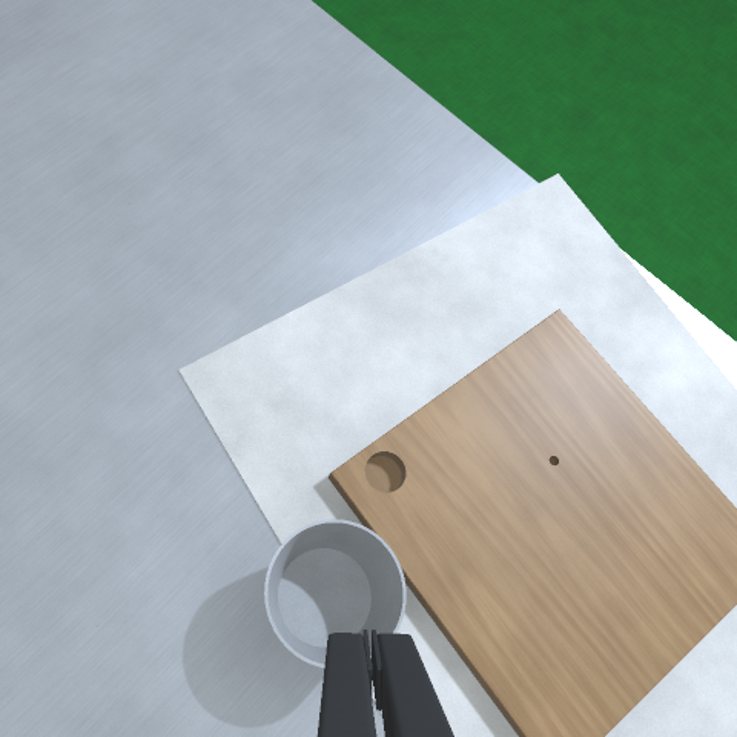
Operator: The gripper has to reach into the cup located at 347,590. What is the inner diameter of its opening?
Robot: 2.2 inches
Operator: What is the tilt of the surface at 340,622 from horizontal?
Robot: 0°
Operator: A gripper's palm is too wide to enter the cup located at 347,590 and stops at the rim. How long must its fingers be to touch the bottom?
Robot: 1.5 inches
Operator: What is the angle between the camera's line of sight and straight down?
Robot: 24°
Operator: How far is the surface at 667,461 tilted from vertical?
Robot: 90°
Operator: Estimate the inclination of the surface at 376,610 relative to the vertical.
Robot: 13°
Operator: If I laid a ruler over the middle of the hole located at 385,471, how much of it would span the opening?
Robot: 0.8 inches
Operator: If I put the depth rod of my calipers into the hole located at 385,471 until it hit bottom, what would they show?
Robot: 0.4 inches
